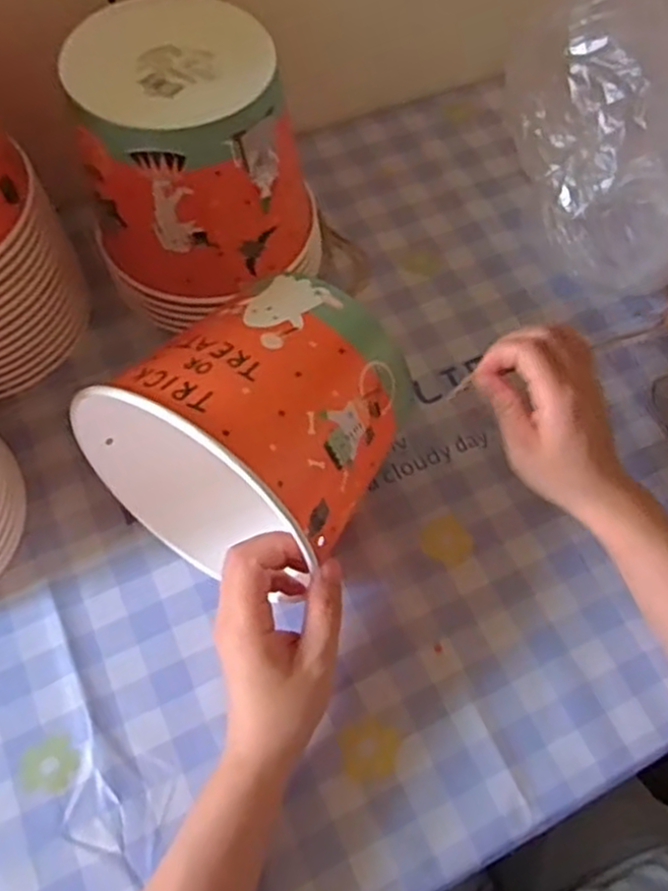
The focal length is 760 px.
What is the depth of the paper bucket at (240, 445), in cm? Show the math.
Edges: (127, 511), (401, 352)
Physical span ~ 18.6 cm
Span in the image = sqrt((401 - 127)**2 + (511 - 352)**2) = 317 px
Distance from the camera = focal length * physical span / span in the image = 760 * 18.6 / 317 = 44.6 cm
